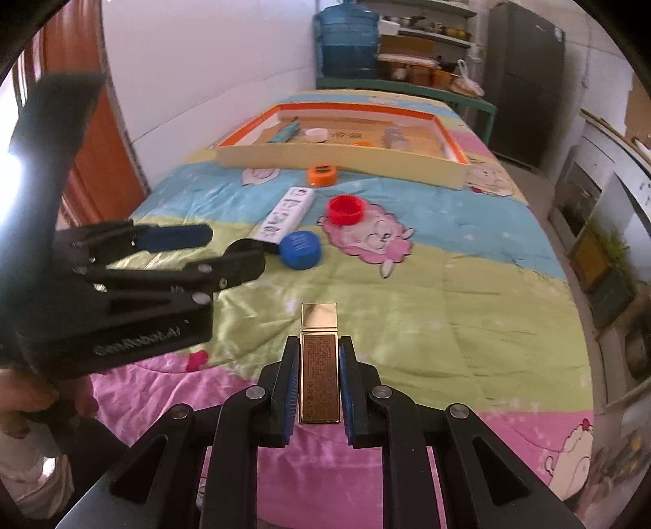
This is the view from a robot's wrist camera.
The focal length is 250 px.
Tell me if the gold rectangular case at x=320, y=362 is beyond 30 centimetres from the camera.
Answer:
No.
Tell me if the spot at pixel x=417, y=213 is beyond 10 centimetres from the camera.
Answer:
Yes.
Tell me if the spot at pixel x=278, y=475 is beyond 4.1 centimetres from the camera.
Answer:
Yes.
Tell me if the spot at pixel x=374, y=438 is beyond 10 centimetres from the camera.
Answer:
No.
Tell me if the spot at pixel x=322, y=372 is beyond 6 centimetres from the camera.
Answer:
Yes.
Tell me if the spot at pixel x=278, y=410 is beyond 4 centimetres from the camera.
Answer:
Yes.
